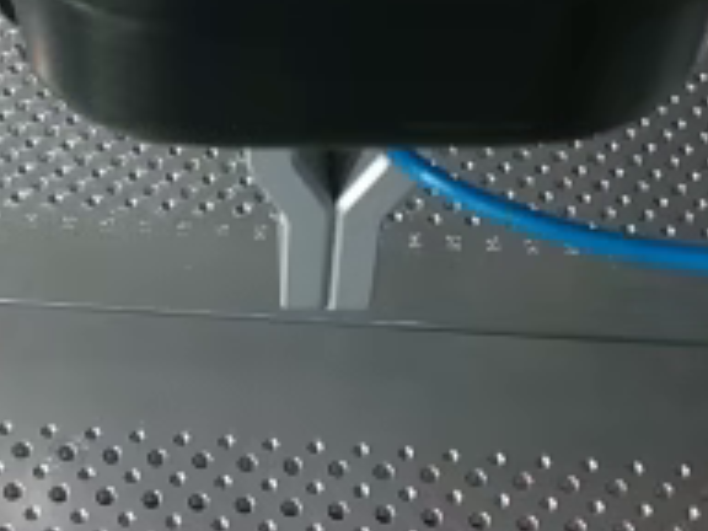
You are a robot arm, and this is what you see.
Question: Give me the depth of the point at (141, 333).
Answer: 52.9 cm

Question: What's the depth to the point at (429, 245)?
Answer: 58.0 cm

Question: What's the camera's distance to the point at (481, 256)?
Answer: 58.0 cm

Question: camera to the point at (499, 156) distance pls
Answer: 62.5 cm

